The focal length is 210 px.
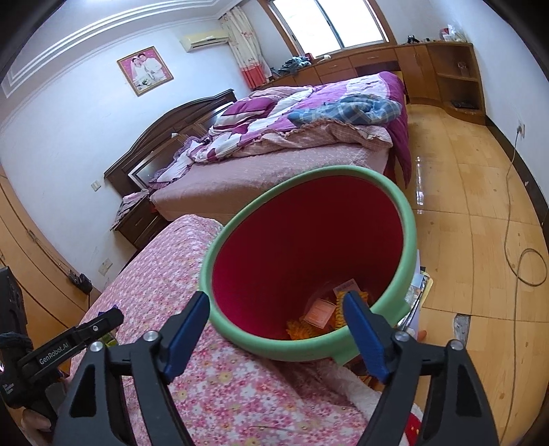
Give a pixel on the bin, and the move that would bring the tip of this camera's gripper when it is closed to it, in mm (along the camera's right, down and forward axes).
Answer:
(309, 247), offset (58, -21, 236)

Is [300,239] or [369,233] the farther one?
[300,239]

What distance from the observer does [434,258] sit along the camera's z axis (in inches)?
25.82

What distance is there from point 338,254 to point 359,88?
128.3 cm

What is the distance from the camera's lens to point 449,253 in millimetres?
628

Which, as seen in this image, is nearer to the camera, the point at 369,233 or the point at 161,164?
the point at 369,233

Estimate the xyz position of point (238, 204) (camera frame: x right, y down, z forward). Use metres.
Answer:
(-0.163, -0.152, 0.924)

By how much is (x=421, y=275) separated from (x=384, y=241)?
18.5cm

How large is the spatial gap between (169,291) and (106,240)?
2076 mm

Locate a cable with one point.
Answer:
(525,264)

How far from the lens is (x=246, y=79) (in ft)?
8.84

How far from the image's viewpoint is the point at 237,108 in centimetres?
148.9

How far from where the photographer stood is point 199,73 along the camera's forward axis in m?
2.12

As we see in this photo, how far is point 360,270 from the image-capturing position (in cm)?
37.8

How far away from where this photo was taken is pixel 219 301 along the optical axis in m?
0.21

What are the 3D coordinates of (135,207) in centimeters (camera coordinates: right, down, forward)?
(-126.9, -28.3, 160.2)

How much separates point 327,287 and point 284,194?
0.21m

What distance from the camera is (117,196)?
170.6 cm
